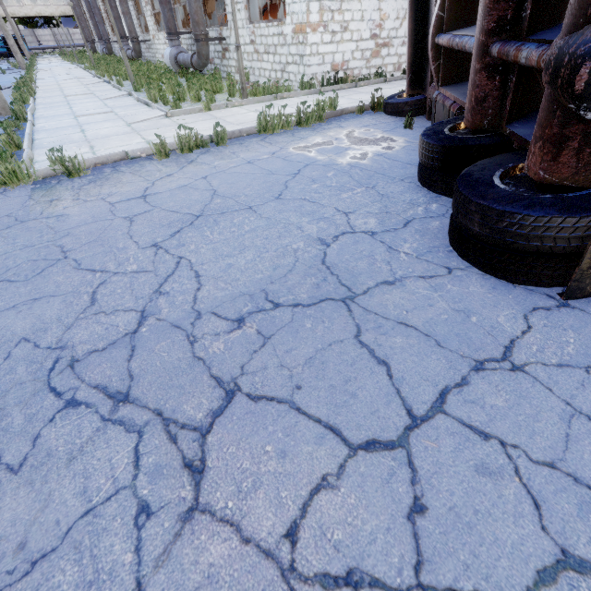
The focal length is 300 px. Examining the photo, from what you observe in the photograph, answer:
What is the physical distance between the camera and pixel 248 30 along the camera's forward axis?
443 inches

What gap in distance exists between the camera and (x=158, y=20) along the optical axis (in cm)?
2000

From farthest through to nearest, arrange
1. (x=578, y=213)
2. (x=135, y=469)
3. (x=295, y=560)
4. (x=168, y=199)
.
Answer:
(x=168, y=199) → (x=578, y=213) → (x=135, y=469) → (x=295, y=560)

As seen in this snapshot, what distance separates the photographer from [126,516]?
1316 mm

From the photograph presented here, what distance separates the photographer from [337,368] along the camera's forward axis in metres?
1.84

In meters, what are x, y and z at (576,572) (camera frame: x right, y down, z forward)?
(1.07, 1.06, 1.12)

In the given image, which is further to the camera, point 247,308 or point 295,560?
point 247,308

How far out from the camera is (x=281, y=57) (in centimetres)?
1031

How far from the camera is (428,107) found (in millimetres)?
6230

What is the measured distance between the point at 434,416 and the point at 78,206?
4566 mm

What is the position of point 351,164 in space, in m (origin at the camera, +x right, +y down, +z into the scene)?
(0.86, -2.01, 4.54)

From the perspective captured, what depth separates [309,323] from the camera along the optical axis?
2.13 metres

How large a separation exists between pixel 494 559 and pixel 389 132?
638 centimetres

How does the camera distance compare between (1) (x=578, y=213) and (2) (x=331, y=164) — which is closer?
(1) (x=578, y=213)

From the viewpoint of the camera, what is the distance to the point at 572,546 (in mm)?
1182

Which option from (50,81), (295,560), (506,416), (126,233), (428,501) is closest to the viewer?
(295,560)

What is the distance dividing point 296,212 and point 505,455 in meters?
2.83

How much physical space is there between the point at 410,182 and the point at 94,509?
4354 mm

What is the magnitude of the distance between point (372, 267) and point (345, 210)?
1120 mm

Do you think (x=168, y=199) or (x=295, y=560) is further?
(x=168, y=199)

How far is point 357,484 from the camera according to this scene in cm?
137

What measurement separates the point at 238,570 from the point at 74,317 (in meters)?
2.07

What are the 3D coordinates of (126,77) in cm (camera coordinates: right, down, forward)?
(-856, -1103, 1492)
